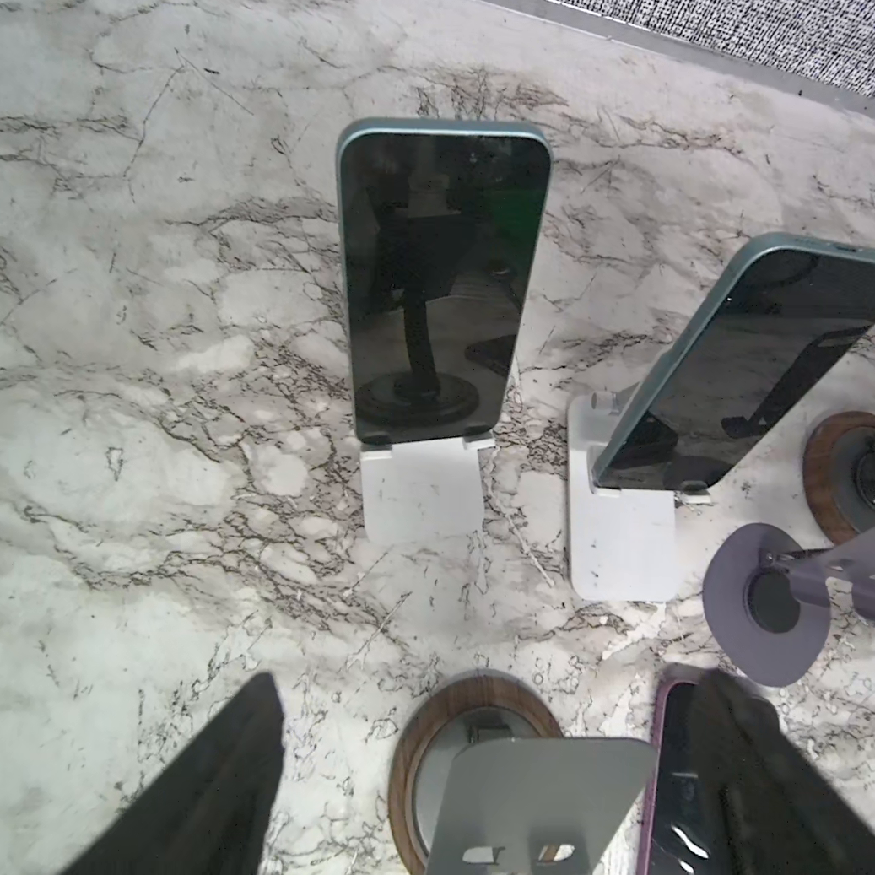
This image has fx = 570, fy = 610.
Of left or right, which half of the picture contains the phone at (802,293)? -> right
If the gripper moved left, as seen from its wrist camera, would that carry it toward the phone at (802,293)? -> no
